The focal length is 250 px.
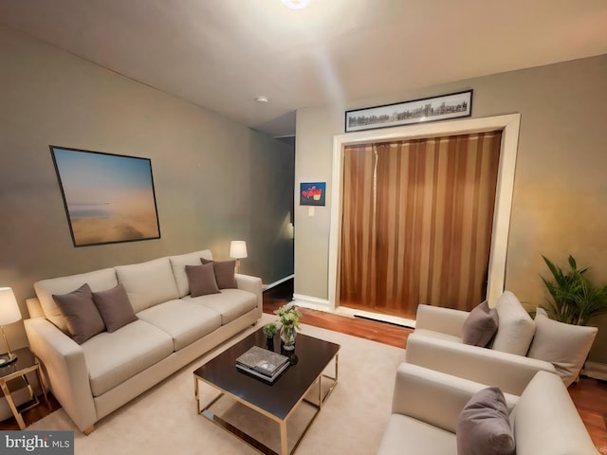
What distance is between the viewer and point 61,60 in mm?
2131

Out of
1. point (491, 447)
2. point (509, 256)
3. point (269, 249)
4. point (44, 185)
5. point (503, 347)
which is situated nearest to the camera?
point (491, 447)

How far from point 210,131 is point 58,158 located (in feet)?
5.66

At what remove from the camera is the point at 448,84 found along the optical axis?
265 cm

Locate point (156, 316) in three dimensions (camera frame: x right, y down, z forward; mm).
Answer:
(-1389, 835, 2359)

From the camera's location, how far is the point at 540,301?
2453 millimetres

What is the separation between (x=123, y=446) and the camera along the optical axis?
155 centimetres

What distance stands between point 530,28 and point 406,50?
2.72 ft

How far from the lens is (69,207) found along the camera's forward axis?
2242 millimetres

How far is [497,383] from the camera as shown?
1460 mm

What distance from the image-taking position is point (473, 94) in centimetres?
256

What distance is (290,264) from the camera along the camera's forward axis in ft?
18.1

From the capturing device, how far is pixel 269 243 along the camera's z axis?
15.9 ft

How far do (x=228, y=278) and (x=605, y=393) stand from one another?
11.9ft

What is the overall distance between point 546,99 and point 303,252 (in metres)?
3.06

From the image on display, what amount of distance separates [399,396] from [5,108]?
11.0 feet

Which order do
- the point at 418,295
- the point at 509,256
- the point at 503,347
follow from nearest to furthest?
the point at 503,347 < the point at 509,256 < the point at 418,295

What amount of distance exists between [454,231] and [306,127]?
2290mm

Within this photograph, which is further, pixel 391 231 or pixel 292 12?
pixel 391 231

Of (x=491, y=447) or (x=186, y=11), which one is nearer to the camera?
(x=491, y=447)

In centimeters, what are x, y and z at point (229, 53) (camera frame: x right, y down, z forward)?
(-63, -149, 215)

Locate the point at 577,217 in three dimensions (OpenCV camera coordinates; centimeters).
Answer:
(248, -9, 227)

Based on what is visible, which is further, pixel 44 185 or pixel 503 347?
pixel 44 185
